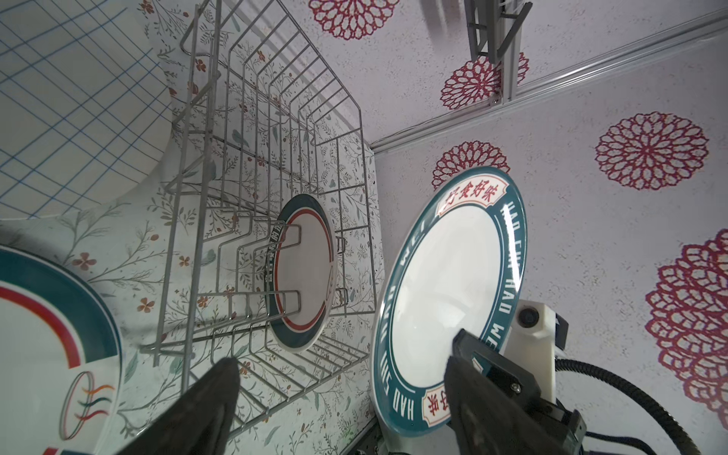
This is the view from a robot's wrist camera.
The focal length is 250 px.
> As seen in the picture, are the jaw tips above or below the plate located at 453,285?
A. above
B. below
B
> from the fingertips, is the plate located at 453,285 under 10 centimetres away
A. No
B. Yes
A
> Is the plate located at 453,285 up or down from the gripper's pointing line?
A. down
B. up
A
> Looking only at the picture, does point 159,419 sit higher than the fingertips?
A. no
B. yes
A
